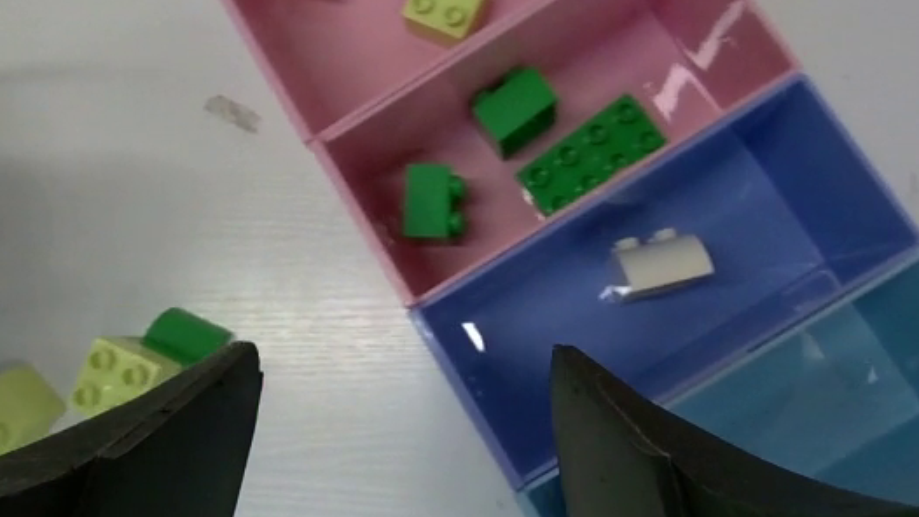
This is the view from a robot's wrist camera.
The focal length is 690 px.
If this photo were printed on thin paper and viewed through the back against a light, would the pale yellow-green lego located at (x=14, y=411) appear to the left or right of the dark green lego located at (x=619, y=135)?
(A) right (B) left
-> (A) right
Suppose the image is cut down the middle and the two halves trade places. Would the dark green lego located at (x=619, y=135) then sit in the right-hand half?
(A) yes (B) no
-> (B) no
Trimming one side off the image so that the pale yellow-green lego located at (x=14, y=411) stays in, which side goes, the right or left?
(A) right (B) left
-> (A) right
